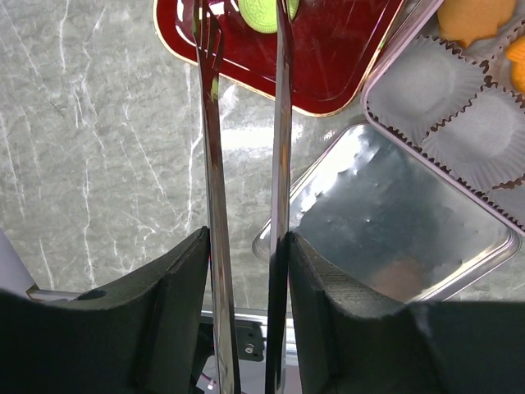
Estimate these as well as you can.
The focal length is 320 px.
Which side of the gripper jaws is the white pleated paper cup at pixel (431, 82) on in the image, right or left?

Right.

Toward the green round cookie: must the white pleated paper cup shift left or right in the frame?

Left.

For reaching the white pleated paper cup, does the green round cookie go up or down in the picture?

Down.

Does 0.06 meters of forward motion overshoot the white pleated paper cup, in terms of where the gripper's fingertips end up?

No.

